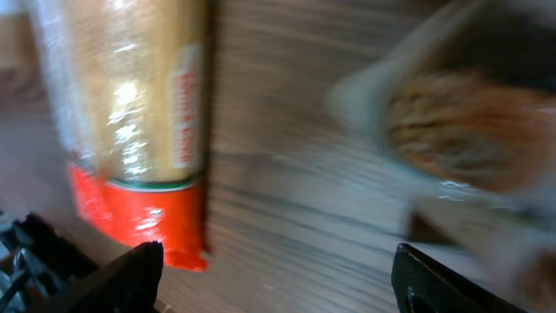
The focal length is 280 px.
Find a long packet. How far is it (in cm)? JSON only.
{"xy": [130, 113], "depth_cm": 10.8}
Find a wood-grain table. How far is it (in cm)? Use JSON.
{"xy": [287, 174], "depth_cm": 12.0}
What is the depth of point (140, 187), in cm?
12.5
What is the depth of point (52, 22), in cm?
9.9
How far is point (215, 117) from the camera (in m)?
0.127
